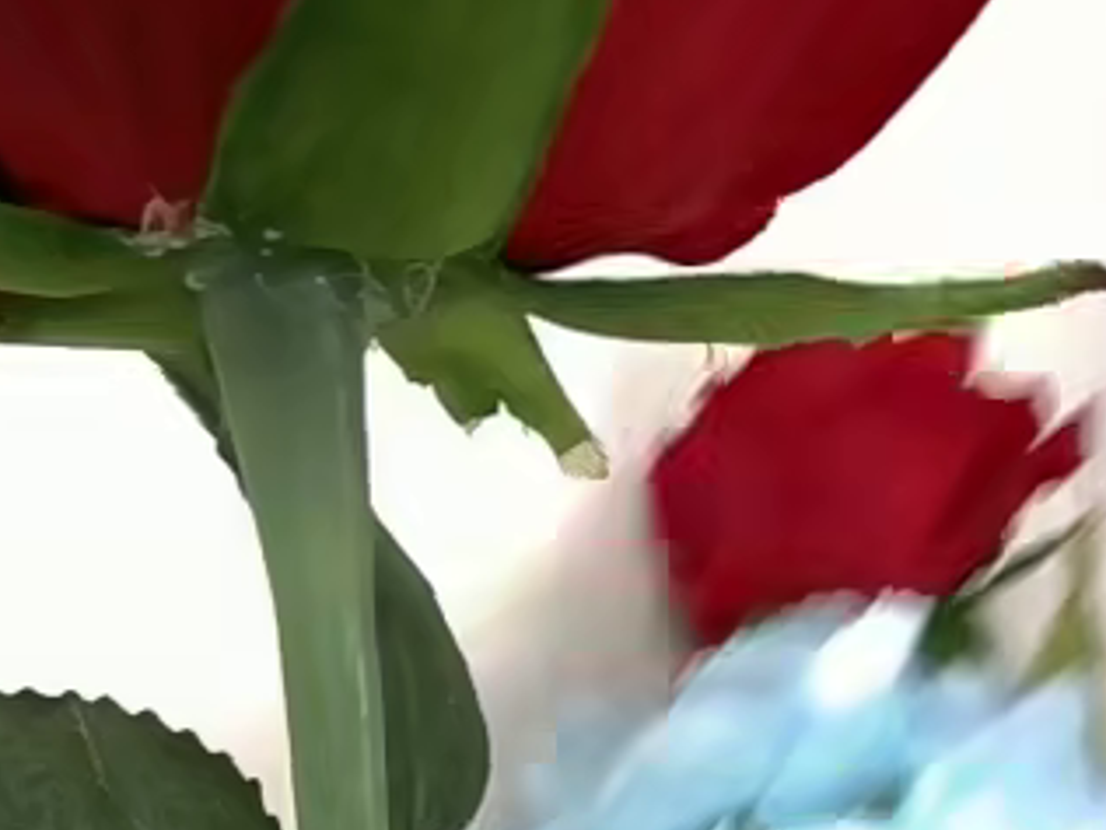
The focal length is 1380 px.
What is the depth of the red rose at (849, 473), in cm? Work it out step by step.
True size ≈ 8.6 cm
Edges: (657, 515), (1075, 426)
Size in the image = √((1075 - 657)² + (515 - 426)²) = 427 px
Distance from the camera = focal length × true size / size in the image = 1380 × 8.6 / 427 = 27.8 cm
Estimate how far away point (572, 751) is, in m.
0.29
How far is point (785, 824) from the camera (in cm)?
23.6
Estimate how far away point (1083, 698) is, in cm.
25.0
